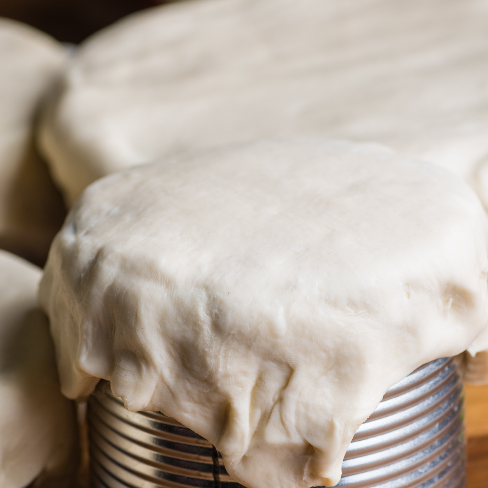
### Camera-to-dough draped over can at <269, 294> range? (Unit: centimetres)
33.9 cm

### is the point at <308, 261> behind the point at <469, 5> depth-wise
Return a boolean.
False

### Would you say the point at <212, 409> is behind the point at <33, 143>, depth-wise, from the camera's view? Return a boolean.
False

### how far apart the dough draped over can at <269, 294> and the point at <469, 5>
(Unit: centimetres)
20.6 cm

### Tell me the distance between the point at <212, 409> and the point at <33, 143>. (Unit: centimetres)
16.5 cm

